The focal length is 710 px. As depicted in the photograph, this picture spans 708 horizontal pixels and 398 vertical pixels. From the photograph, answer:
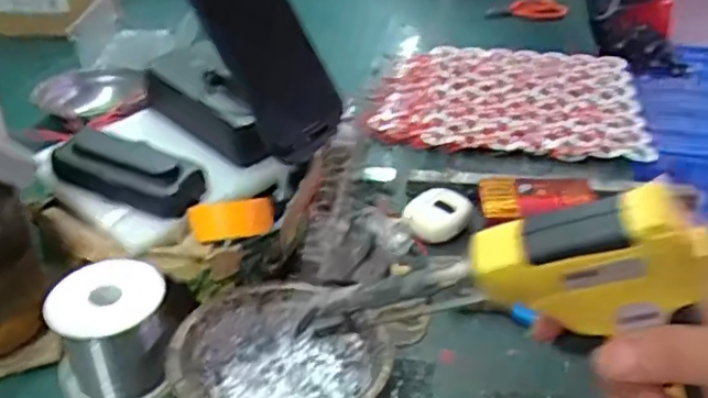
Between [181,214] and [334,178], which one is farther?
[334,178]

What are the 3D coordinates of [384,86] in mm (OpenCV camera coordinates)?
(35, -130, 827)

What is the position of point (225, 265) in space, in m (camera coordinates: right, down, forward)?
(-0.083, 0.043, 0.450)

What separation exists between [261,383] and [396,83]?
0.47 metres

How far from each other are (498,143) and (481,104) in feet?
0.26

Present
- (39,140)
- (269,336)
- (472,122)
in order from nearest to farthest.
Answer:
(269,336) → (39,140) → (472,122)

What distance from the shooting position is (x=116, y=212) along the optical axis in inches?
18.93

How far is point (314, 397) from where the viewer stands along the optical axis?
0.42m

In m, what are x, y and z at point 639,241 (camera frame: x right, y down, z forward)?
(0.109, 0.016, 0.278)

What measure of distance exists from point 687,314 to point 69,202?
391 mm

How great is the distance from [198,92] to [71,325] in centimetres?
20.9

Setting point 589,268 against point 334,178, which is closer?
point 589,268

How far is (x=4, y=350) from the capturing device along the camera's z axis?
45.3 centimetres

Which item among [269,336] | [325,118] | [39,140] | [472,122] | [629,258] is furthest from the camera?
[472,122]

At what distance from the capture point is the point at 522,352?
1.534ft

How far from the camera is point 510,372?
1.487 feet

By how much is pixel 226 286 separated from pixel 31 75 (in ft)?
1.65

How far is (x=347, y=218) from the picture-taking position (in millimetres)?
581

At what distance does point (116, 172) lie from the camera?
47.8cm

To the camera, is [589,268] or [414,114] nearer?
[589,268]

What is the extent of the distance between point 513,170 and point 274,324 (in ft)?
0.98

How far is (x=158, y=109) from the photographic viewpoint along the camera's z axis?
0.56 metres

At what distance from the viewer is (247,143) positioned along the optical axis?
51.5 cm
